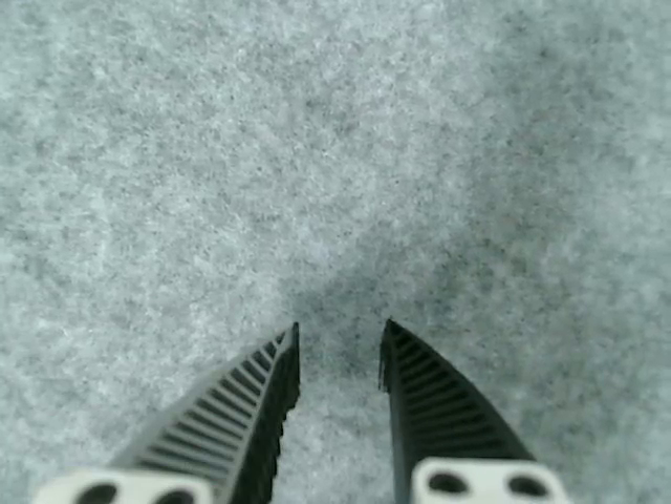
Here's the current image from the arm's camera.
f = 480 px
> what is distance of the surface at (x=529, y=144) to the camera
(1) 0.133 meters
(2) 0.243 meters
1
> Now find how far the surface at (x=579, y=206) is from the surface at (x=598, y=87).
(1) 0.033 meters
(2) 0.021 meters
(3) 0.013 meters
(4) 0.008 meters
1
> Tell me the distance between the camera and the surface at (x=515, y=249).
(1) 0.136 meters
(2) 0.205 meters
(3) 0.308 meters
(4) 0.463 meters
1
